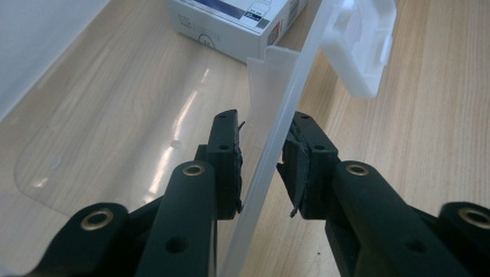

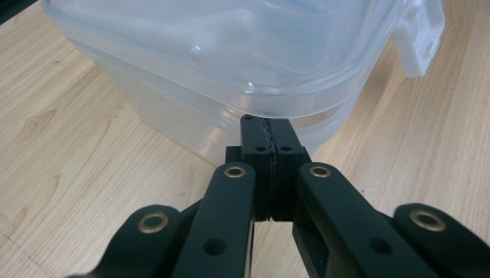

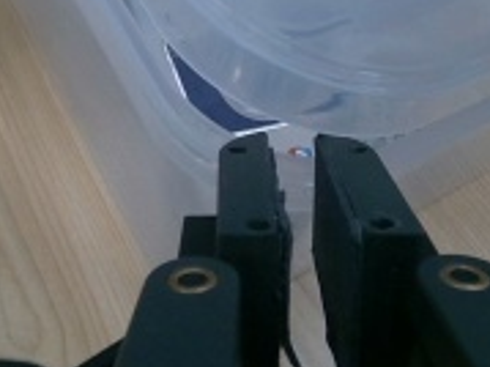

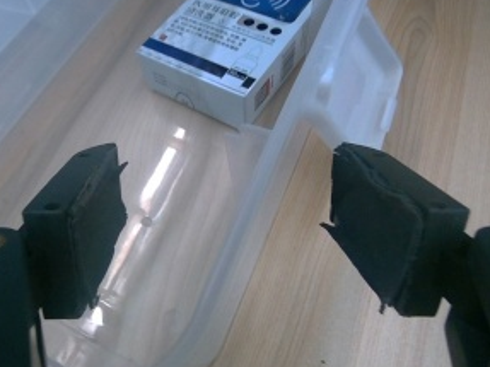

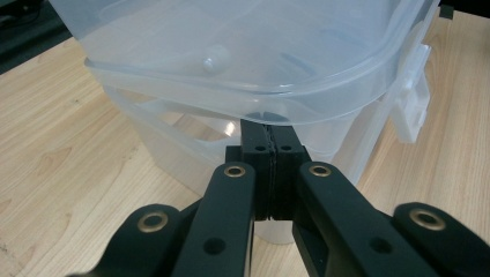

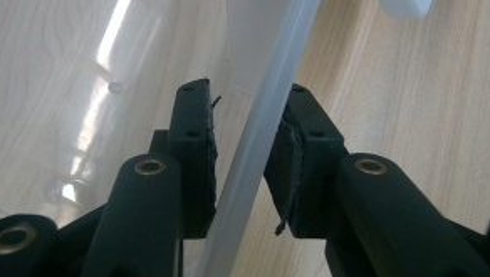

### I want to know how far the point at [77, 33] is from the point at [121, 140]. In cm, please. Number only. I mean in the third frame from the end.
13.1

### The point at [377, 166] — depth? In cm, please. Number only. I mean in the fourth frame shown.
9.4

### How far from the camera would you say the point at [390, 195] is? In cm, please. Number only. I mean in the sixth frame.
7.0

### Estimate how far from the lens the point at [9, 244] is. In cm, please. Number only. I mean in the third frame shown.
20.0

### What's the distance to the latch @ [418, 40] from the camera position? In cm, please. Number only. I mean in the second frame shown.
17.4

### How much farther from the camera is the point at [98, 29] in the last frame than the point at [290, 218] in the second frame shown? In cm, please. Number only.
8.4

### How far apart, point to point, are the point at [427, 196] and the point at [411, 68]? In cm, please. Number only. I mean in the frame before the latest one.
12.4

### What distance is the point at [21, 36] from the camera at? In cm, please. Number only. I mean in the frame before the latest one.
149.4

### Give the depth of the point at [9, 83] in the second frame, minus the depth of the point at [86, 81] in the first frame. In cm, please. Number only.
6.7

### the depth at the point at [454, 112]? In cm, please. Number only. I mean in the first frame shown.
18.1

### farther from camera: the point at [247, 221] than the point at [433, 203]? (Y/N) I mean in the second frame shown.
N

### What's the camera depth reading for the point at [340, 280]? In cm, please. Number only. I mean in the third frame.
8.4

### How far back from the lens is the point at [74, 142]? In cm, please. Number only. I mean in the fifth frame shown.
26.9

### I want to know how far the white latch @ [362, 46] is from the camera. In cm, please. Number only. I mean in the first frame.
13.3

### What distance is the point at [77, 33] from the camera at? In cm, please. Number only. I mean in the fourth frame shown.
30.8

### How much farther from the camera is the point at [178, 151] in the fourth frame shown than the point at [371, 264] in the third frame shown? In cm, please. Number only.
16.9

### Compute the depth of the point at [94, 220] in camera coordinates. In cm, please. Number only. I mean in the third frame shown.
21.0

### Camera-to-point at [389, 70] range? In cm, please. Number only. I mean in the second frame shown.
25.4

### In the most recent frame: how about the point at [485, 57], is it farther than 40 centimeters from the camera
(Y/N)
N

